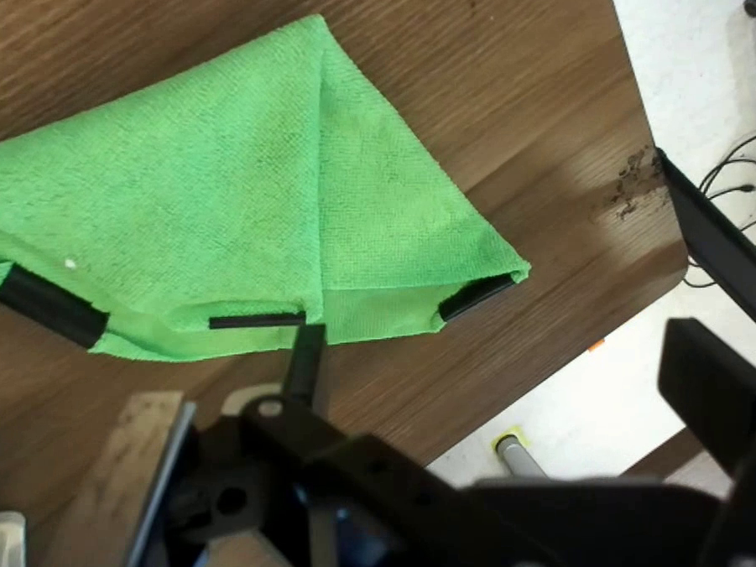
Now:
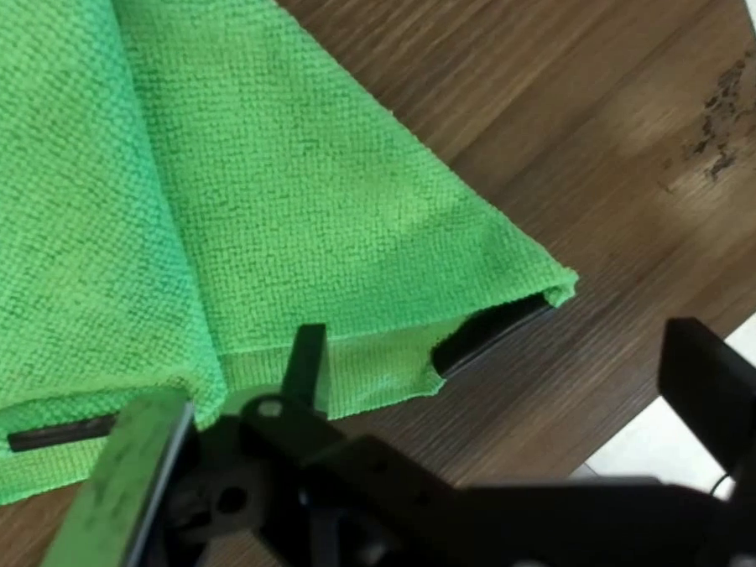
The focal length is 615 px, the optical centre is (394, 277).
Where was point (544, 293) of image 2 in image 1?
[511, 274]
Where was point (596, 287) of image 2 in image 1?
[542, 277]
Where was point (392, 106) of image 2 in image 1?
[438, 159]
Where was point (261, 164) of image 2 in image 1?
[365, 184]
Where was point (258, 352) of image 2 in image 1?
[342, 290]
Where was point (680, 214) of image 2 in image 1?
[600, 238]
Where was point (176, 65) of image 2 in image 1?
[333, 129]
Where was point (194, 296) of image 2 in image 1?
[318, 253]
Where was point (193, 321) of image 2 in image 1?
[315, 266]
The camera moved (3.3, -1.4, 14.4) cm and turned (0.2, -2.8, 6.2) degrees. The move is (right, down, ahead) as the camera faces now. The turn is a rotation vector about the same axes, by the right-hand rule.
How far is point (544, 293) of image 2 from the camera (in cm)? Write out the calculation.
In image 1: (511, 274)
Lens distortion: small
Without the rotation = (511, 274) rotated by (-0.2, 2.8, -6.2) degrees = (541, 262)
Shift in y = 262 - 293 = -31 px
Pixels from centre = 262 - 277 = -15 px
Depth = (focal length × move down - pixels from centre × move ahead) / shift = (615 × (-1.4) - (-15) × 14.4) / (-31) = (-861 - (-216)) / (-31) = -645 / (-31) = 20.8 cm
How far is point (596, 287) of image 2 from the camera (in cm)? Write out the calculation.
In image 1: (542, 277)
Lens distortion: small
Without the rotation = (542, 277) rotated by (-0.2, 2.8, -6.2) degrees = (573, 261)
Shift in y = 261 - 287 = -26 px
Pixels from centre = 261 - 277 = -16 px
Depth = (focal length × move down - pixels from centre × move ahead) / shift = (615 × (-1.4) - (-16) × 14.4) / (-26) = (-861 - (-230.4)) / (-26) = -630.6 / (-26) = 24.3 cm
